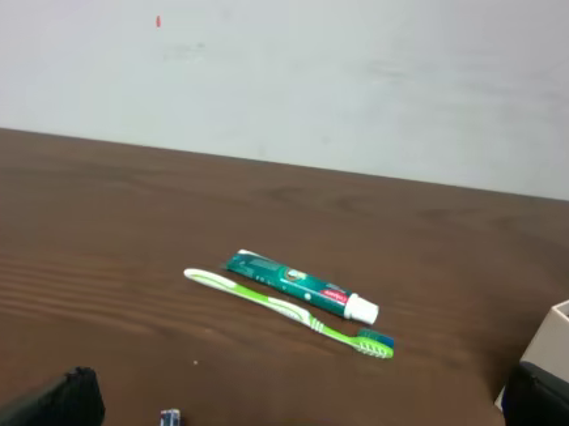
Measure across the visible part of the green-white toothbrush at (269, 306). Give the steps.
True size ≈ 18.2 cm
Edges: (185, 276), (392, 350)
Apparent size = √((392 − 185)² + (350 − 276)²) = 220 px
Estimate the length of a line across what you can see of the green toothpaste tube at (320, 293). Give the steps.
True size ≈ 14.1 cm
Edges: (232, 257), (376, 316)
Apparent size = √((376 − 232)² + (316 − 257)²) = 156 px
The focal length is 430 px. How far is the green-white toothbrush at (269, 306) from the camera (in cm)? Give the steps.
Depth = focal length × true size / apparent size = 430 × 18.2 / 220 = 35.6 cm
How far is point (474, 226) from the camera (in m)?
0.52
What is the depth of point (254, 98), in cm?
57.1
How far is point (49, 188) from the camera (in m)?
0.48
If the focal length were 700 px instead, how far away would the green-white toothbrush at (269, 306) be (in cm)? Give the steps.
Depth = focal length × true size / apparent size = 700 × 18.2 / 220 = 57.9 cm
